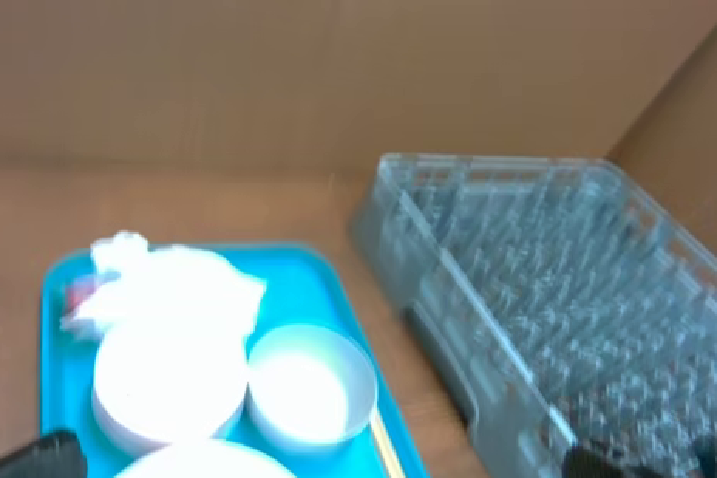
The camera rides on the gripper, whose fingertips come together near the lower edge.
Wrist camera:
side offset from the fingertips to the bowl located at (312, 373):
0.015 m to the left
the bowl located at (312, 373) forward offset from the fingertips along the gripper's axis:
0.333 m
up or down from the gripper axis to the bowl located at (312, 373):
down
